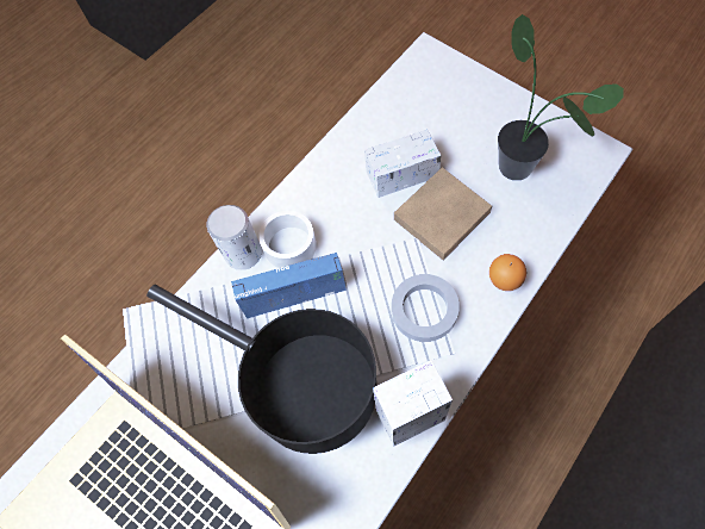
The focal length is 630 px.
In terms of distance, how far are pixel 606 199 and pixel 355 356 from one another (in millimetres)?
1192

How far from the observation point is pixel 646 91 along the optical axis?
6.717ft

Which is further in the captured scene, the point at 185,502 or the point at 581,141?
the point at 581,141

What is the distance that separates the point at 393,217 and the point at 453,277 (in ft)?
0.51

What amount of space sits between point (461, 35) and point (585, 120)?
127.1cm

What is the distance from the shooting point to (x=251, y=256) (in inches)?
43.74

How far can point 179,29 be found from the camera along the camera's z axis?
2243mm

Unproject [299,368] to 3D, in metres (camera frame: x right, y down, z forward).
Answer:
(-0.084, 0.170, 1.055)

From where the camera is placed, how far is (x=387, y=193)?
118.3 centimetres

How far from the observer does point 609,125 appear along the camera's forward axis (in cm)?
199.8

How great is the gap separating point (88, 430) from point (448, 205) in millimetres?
689

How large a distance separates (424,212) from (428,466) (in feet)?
2.52

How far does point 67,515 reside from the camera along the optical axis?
0.98 metres

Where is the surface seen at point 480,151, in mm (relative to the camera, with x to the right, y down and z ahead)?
(250, -220, 1216)

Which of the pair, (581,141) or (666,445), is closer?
(666,445)

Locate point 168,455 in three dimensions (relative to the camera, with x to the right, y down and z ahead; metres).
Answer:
(-0.277, 0.291, 1.008)

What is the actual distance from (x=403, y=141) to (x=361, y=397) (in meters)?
0.46

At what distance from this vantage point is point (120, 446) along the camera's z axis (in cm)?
101.9

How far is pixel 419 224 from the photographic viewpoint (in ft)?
3.69

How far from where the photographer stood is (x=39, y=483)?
1.01m
